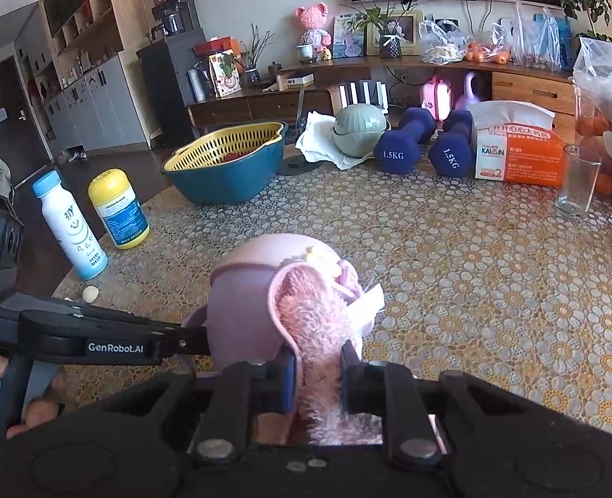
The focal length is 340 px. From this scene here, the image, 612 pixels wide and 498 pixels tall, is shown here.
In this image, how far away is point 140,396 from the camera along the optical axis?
0.236 ft

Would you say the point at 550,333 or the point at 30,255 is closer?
the point at 550,333

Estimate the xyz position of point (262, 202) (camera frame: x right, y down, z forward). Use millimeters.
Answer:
(-63, -66, 490)

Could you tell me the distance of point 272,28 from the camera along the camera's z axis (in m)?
1.97

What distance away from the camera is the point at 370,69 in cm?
173.1

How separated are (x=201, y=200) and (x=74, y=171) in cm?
388.9

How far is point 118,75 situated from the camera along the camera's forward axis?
251.3cm

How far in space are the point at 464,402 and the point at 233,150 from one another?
1.923 ft

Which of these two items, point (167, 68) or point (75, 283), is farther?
point (167, 68)

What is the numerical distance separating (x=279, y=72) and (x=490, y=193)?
1.80 meters

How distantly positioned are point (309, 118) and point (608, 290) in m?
0.51

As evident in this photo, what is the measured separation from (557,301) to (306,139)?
1.378 ft

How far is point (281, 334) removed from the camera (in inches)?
4.87

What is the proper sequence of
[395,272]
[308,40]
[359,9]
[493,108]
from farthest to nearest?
[308,40], [359,9], [493,108], [395,272]

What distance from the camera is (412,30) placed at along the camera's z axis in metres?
1.55

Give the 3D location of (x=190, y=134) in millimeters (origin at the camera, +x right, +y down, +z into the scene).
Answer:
(-906, -896, 2493)

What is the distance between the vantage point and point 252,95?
1.99 m

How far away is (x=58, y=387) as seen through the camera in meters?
0.17

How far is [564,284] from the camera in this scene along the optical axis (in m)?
0.26

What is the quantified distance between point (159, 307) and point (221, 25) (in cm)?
253.5

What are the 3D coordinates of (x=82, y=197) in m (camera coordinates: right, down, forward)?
(-1.850, -0.450, 2.403)

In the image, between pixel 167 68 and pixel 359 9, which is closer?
pixel 359 9

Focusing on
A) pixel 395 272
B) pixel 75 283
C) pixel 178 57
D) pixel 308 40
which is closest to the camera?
pixel 395 272
